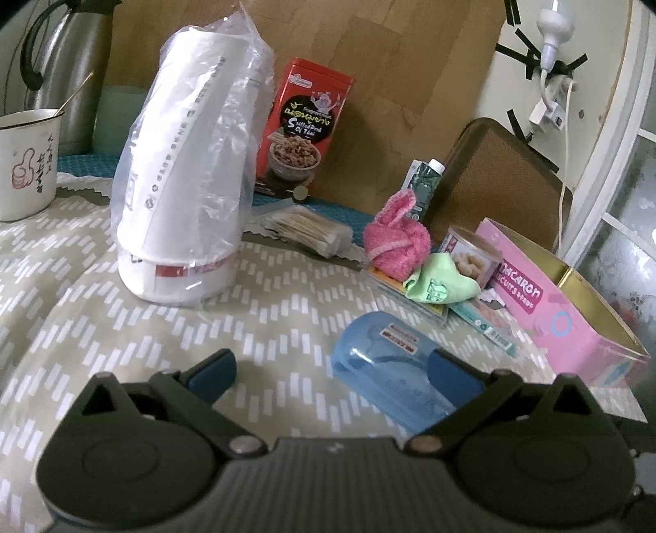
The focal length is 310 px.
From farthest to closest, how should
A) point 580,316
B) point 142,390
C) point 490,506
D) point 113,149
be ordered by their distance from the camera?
point 113,149 → point 580,316 → point 142,390 → point 490,506

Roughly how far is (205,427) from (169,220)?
0.113 m

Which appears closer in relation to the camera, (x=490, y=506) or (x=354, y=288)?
(x=490, y=506)

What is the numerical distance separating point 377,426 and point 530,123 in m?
0.646

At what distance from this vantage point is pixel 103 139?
1.022 ft

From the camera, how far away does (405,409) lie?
5.75 inches

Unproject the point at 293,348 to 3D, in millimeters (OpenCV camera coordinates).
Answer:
(-25, 39, 174)

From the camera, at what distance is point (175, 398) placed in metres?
0.074

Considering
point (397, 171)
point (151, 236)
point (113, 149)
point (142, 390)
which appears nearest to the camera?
point (142, 390)

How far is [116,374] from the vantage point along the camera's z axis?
0.112 meters

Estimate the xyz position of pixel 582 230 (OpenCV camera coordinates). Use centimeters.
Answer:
(63.9, -13.2, 59.3)

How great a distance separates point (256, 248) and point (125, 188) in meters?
0.130

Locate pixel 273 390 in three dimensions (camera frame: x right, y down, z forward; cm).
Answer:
(-3.2, 5.5, 14.5)

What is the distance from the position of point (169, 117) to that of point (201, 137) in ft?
0.067

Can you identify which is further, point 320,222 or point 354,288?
point 320,222

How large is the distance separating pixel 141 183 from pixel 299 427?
0.147 m

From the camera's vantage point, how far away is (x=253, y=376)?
0.148 metres

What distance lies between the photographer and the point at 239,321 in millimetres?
176

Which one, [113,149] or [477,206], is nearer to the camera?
[113,149]

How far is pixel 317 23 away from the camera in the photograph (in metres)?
0.345

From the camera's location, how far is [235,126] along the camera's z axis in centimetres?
13.4

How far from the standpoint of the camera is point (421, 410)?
0.141 metres

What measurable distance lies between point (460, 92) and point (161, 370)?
1.875 ft
